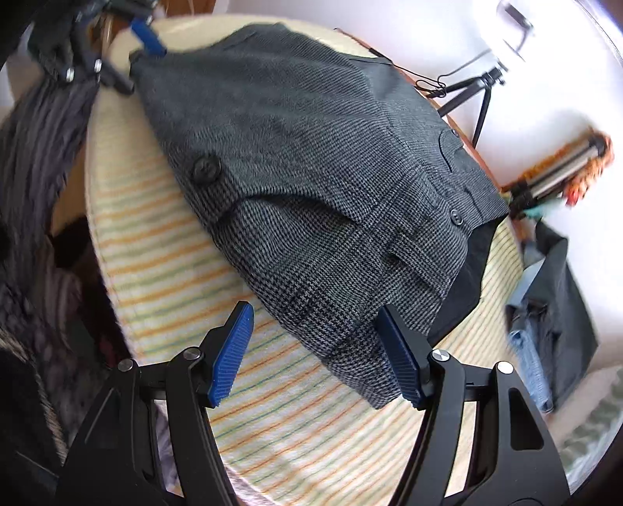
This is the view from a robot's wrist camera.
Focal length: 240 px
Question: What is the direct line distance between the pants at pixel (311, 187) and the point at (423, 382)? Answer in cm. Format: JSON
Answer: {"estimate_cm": 11.4}

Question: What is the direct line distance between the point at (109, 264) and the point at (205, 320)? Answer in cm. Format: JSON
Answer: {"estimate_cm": 7.1}

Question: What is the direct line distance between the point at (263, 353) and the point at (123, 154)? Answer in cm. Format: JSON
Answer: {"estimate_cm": 17.3}

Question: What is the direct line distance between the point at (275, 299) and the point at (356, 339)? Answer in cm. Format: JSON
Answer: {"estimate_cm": 4.4}

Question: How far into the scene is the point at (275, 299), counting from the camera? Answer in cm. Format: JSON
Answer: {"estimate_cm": 11.2}

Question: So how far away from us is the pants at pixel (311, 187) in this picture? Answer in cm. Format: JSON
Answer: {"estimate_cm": 13.7}

